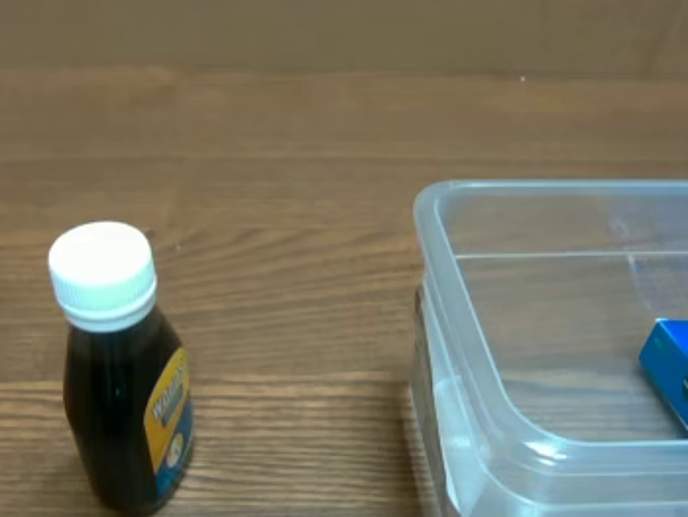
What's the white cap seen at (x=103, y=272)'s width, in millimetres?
28 millimetres.
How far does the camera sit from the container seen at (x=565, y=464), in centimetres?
16.5 centimetres.
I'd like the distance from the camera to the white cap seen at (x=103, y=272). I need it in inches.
7.1 inches.
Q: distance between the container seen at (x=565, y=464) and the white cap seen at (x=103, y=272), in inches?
5.3 inches.
